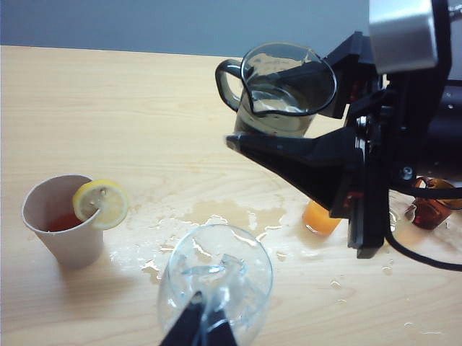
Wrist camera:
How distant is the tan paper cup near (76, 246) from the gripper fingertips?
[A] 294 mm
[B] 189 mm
[A]
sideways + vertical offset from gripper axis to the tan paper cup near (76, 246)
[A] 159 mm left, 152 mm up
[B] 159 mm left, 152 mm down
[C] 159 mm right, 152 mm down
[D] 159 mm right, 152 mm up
[B]
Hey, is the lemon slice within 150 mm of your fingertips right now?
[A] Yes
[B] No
[B]
